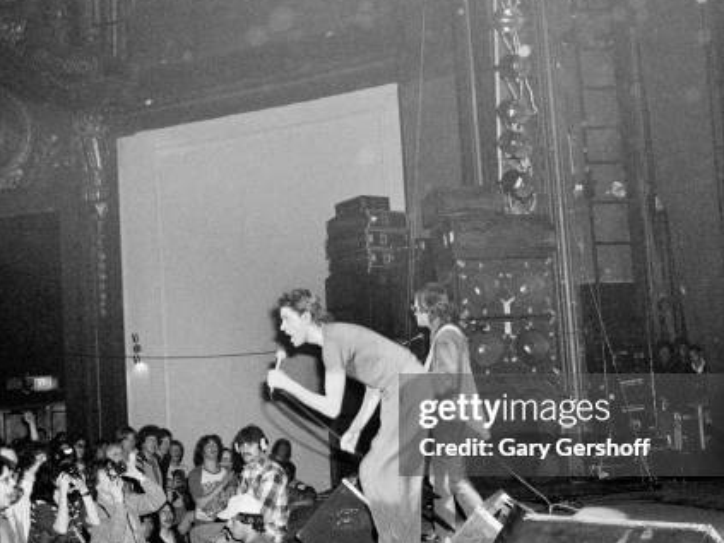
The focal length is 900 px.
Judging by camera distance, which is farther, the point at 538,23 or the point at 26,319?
the point at 26,319

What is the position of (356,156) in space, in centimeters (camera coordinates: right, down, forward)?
(-6, -122, 968)

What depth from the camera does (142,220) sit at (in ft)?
35.1

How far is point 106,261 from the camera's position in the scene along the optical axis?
34.7 feet

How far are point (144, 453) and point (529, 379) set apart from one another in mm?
3320

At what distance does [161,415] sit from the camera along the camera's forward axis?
10170 mm

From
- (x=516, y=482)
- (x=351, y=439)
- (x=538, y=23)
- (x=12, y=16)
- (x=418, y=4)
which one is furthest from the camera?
(x=12, y=16)

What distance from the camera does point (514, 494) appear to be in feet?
19.4

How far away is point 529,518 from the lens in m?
2.74

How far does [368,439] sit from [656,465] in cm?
236

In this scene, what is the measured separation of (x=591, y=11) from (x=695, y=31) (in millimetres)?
1018

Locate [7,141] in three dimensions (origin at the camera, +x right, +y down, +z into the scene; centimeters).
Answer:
(-440, -162, 1101)

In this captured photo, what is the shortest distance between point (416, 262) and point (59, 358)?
5.66 meters

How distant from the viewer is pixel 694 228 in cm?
908

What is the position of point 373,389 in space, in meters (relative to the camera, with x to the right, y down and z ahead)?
(0.05, 0.54, 4.08)

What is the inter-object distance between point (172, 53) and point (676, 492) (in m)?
7.03

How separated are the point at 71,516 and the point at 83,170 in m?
6.89

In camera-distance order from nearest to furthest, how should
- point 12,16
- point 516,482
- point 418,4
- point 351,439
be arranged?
point 351,439 → point 516,482 → point 418,4 → point 12,16

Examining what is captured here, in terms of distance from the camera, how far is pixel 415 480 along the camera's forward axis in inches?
151

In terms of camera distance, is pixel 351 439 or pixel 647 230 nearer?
pixel 351 439

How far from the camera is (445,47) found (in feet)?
29.1

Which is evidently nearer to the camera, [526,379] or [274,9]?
[526,379]

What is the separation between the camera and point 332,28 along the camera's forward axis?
941cm
